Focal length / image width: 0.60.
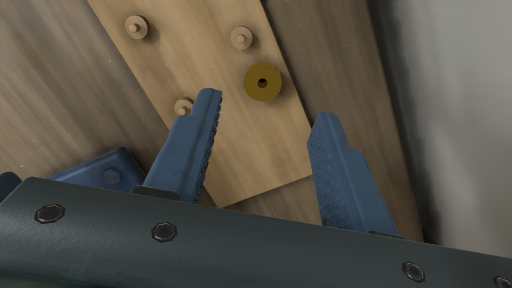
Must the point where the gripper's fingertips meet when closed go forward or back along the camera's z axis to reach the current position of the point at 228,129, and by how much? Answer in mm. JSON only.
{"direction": "forward", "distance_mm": 85}

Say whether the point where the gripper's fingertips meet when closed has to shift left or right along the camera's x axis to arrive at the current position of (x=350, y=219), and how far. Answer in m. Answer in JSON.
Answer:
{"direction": "right", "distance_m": 0.023}

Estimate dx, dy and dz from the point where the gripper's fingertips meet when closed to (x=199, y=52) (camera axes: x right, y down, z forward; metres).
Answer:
(-0.043, -0.049, 0.059)

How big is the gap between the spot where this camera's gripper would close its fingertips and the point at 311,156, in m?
0.029

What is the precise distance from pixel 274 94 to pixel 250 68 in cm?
2.4

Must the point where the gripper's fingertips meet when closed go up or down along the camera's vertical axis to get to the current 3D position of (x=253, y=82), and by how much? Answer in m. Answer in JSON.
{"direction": "up", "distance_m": 0.028}

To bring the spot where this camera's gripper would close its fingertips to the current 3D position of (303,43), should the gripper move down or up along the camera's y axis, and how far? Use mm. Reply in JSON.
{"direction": "up", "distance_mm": 57}

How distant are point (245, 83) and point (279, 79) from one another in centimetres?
2.3

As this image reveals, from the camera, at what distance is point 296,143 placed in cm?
24.2

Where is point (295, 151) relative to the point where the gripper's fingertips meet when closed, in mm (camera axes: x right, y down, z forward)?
(26, 18, 94)

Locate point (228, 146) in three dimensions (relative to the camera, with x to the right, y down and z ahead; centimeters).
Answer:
(-2.2, 0.2, 24.3)

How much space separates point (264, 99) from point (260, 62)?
25 mm

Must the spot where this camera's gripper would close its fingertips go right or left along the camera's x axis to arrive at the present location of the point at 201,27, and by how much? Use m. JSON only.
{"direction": "left", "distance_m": 0.041}

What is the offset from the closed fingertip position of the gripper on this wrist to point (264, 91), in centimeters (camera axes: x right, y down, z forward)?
(0.1, -2.3, 5.8)

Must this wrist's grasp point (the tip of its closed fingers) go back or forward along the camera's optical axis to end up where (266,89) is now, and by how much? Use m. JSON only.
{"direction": "forward", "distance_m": 0.057}

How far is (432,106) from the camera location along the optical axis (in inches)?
8.11

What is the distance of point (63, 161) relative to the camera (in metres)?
0.258

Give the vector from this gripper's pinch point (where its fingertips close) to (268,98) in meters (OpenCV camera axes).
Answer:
(0.003, -0.018, 0.060)

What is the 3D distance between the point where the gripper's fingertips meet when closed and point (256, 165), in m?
0.104

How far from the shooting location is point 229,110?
0.230 m
